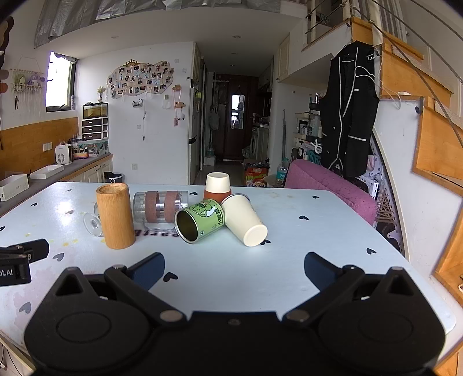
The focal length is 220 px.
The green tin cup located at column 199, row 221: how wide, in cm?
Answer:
6.9 centimetres, roughly.
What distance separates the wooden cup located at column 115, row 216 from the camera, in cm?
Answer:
I'd estimate 35.5 centimetres.
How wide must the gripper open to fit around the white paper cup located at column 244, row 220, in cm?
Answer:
6.5 centimetres or so.
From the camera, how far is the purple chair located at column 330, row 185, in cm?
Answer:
Close to 86.4 centimetres.
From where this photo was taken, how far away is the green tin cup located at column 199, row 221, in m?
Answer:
Its depth is about 0.404 metres.
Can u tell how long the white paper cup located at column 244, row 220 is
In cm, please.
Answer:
Maybe 12.4 centimetres.
